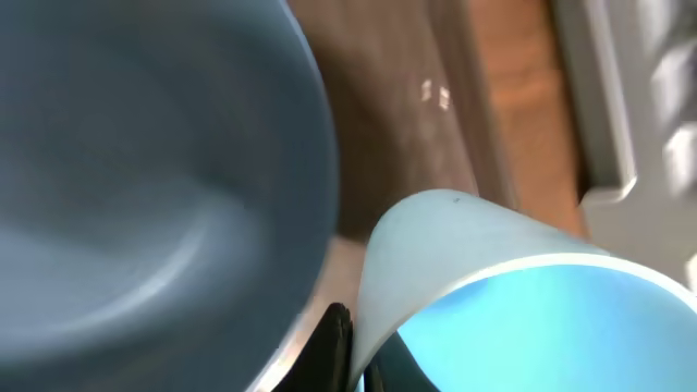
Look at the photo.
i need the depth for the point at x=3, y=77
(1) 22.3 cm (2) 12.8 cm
(2)
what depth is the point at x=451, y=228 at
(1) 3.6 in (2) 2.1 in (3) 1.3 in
(1)
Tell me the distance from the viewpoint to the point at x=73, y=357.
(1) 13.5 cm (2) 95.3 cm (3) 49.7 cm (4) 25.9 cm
(1)
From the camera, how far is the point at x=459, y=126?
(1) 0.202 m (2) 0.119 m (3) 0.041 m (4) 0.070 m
(1)
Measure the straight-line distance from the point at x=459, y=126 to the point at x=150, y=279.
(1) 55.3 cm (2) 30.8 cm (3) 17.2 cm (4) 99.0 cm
(3)
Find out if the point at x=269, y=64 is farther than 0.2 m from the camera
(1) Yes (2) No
(2)
